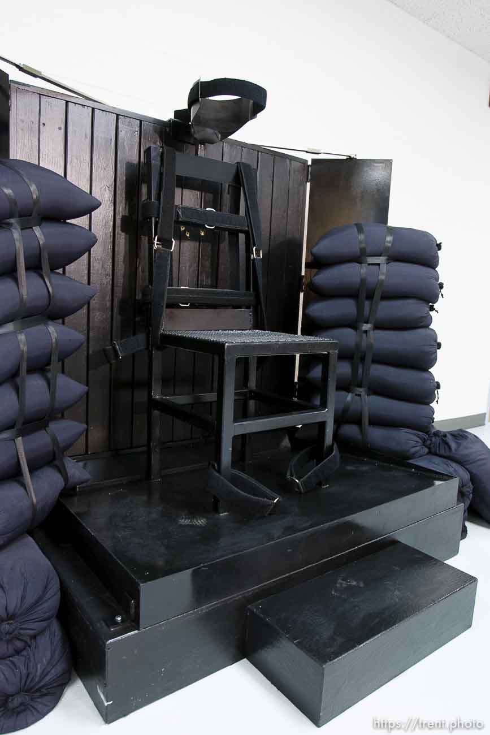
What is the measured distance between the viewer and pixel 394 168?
308 cm

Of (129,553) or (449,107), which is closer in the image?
(129,553)

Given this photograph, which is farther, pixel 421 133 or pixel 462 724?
pixel 421 133

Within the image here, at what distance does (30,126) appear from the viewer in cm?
164

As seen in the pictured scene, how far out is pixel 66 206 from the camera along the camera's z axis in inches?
54.2

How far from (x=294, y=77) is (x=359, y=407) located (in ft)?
5.30

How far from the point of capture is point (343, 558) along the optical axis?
152 cm

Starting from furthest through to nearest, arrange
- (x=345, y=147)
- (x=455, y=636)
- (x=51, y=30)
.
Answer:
(x=345, y=147) > (x=51, y=30) > (x=455, y=636)

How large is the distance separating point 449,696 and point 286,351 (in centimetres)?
91

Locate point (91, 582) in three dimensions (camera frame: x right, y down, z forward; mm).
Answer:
(-365, 512, 1281)

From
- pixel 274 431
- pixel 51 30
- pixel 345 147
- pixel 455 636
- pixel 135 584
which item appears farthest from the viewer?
pixel 345 147

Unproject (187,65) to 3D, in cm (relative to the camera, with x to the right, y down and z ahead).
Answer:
(-24, -123, 220)

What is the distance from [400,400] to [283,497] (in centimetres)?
75

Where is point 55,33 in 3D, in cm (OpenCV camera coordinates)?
(-65, -115, 185)

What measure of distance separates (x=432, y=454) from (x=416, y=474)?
288 mm

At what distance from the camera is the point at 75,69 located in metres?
1.92

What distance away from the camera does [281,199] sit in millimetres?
2318

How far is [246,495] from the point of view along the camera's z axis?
137 centimetres

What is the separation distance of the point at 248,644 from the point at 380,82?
284cm

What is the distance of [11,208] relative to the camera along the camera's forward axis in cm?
123

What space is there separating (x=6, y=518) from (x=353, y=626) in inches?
32.0

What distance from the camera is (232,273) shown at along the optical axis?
1983 mm

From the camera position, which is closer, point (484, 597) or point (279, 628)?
point (279, 628)
